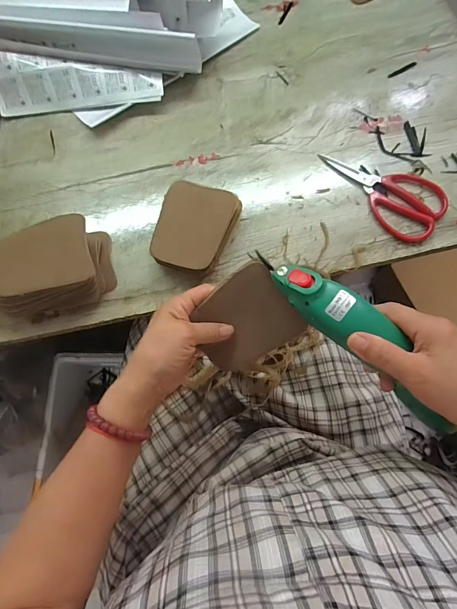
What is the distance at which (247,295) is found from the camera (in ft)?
1.136

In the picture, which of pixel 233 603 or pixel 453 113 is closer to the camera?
pixel 233 603

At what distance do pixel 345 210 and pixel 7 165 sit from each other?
1.648 feet

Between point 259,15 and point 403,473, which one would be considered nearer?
point 403,473

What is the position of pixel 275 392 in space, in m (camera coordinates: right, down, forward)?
(0.061, 0.113, 0.441)

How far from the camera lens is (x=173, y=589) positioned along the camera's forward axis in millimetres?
181

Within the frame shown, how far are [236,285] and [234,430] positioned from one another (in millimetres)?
218

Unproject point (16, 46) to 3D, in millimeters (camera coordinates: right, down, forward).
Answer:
(-315, -388, 550)

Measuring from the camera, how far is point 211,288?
351 millimetres

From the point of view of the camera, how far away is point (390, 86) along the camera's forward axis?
0.545 metres

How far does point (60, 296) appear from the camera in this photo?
1.441 feet

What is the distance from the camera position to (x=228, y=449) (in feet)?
1.441

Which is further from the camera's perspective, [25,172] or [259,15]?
[259,15]

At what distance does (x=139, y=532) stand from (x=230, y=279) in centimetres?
29.9

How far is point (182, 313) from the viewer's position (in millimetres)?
347

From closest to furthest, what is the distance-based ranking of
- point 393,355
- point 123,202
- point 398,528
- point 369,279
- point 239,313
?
point 398,528 < point 393,355 < point 239,313 < point 123,202 < point 369,279

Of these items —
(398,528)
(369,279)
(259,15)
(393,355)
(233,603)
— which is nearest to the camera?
(233,603)

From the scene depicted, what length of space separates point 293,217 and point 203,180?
144 mm

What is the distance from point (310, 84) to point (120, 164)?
0.329 meters

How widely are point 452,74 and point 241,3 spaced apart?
381mm

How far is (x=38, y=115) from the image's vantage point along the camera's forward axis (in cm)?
57.6

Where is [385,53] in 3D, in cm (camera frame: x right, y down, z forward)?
(26.2, -41.7, 56.2)

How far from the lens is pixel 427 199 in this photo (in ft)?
1.571
